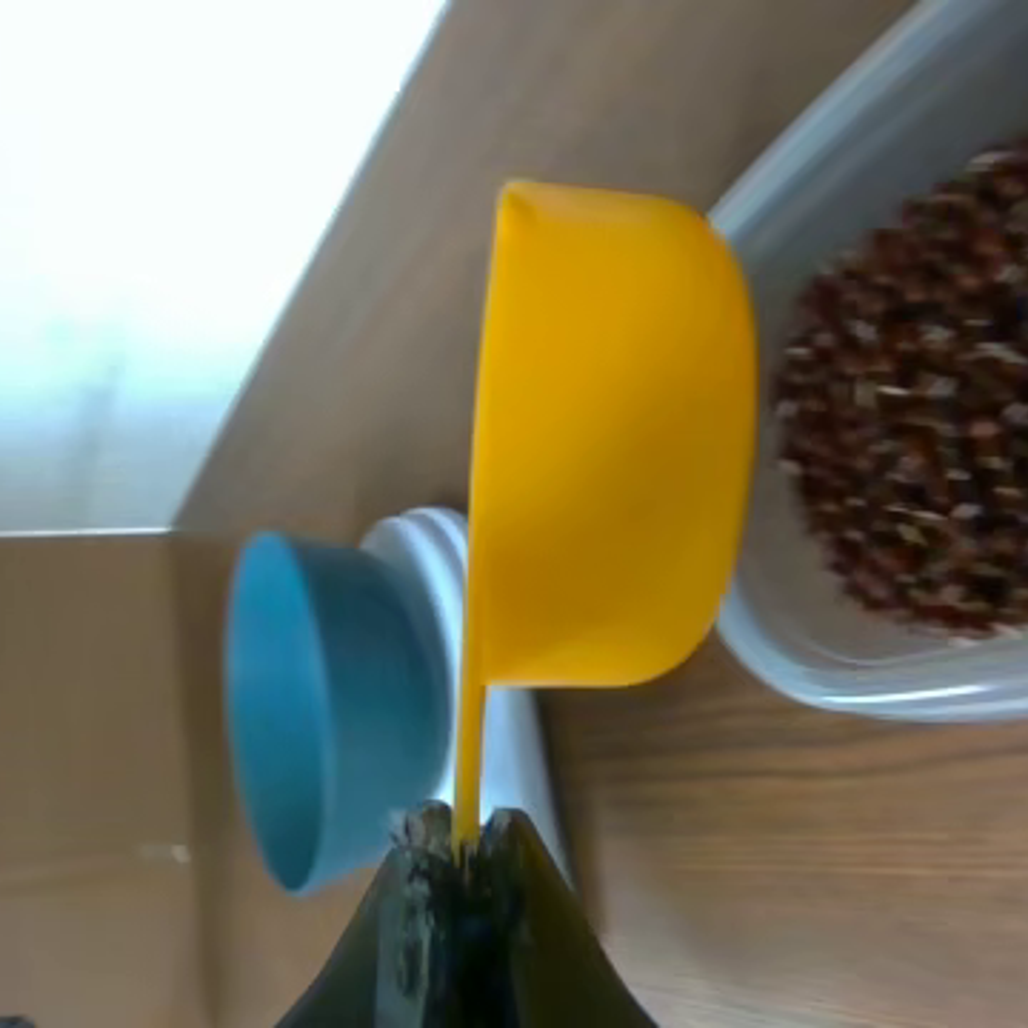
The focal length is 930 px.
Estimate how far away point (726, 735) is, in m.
0.314
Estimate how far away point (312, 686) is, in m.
0.512
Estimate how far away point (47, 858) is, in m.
1.072
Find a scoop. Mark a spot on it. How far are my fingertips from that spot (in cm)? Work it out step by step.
Where the fingertips would meet: at (480, 852), depth ≈ 9.5 cm
Scoop: at (615, 424), depth ≈ 10.7 cm
Ahead = object depth - fingertip depth = 10.7 - 9.5 = 1.2 cm
Right of the fingertips ≈ 1.5 cm
Down from the fingertips ≈ -4.5 cm
Total distance = sqrt(ahead^2 + right^2 + down^2) = sqrt(1.2^2 + 1.5^2 + (-4.5)^2) = 4.9 cm
